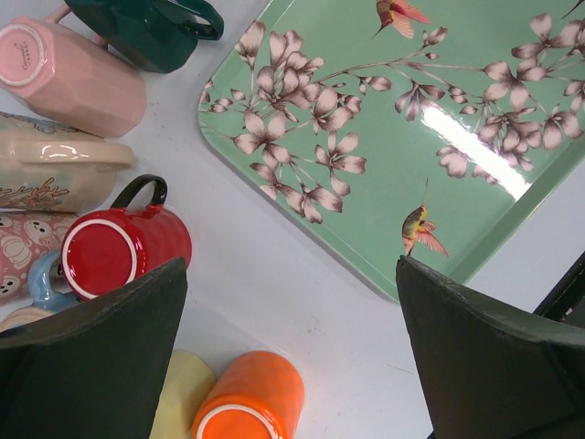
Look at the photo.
<question>Someone behind the camera is looking at the orange mug seen at <254, 402>. Which way should they turn their head to see the teal mug seen at <157, 34>, right or left?</question>
<answer>Left</answer>
<question>A crop window is centered on the teal mug seen at <157, 34>. To re-center it on the orange mug seen at <254, 402>, which way should it slide, right or left?</question>
<answer>Right</answer>
<question>Is the gripper's right side, from the camera's view, the side facing the red mug seen at <112, 246>?</question>
<answer>No</answer>
